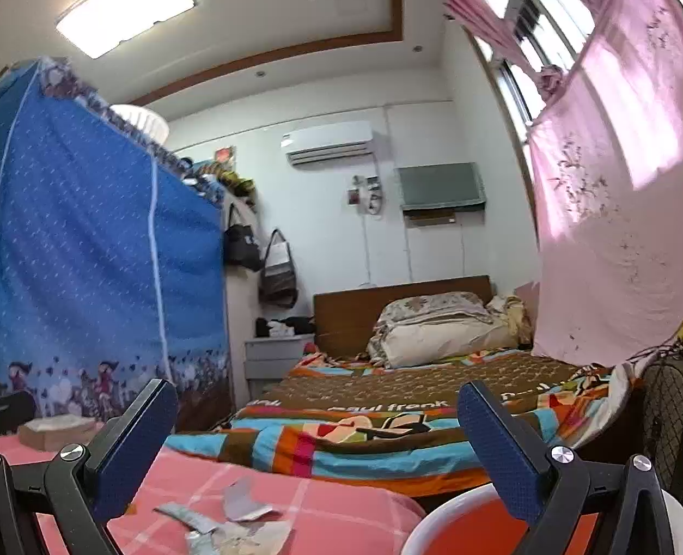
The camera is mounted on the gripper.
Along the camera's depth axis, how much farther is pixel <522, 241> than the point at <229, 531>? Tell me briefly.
I'd say 1.72 meters.

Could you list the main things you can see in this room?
There is a bed with pillows, colourful bedding, a blue covering, a pink curtain, hanging bags, a small cabinet, an air conditioner and a ceiling light.

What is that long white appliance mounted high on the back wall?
An air conditioner

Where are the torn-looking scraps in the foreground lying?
On the pink checked cloth

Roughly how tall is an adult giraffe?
An adult giraffe is usually about 4.5 to 5.5 metres tall.

